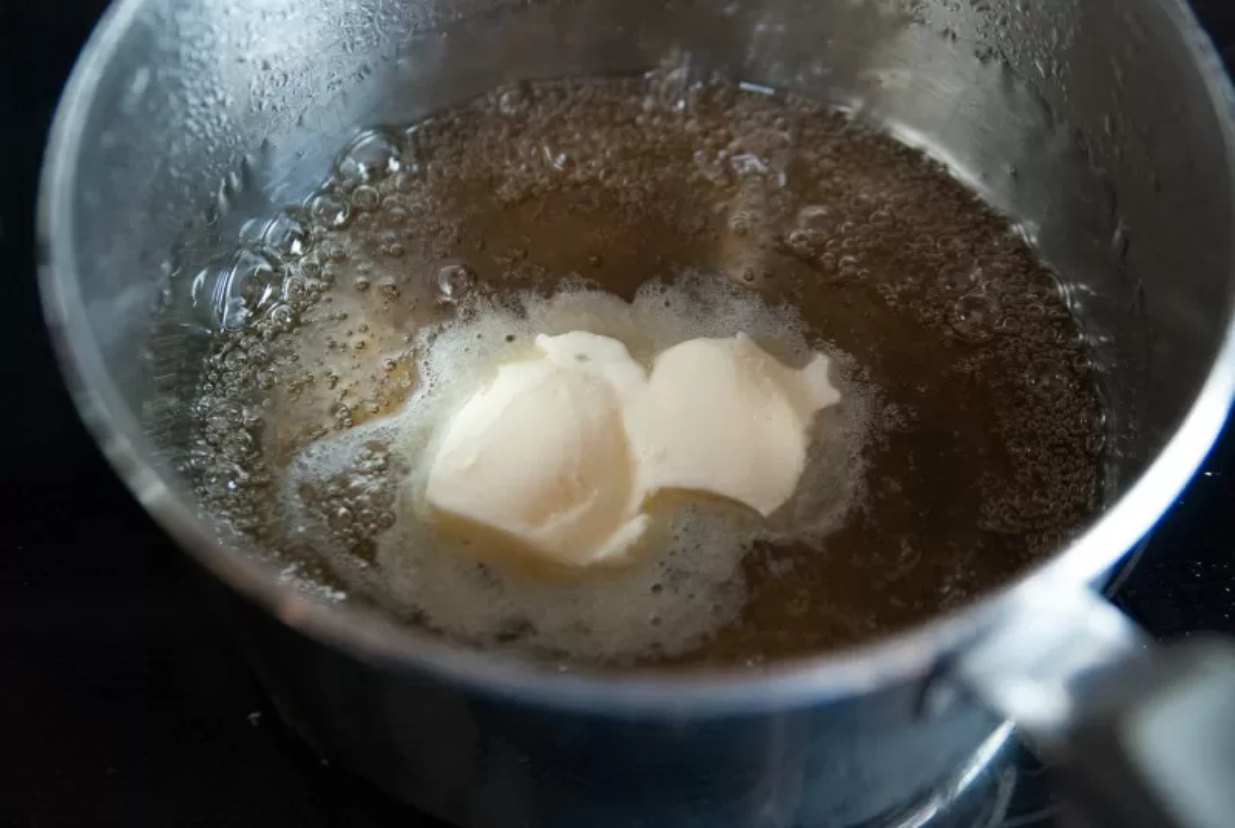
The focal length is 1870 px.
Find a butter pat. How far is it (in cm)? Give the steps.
Pixel: (624, 441)
Opposite edges: (429, 481), (837, 397)
Size in pixels = sqrt((837 - 429)^2 + (481 - 397)^2) = 417 px
Actual size: about 6.3 cm
Depth = focal length * actual size / size in pixels = 1870 * 6.3 / 417 = 28.3 cm
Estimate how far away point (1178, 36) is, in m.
0.27
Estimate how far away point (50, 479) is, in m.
0.29
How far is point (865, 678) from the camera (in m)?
0.21
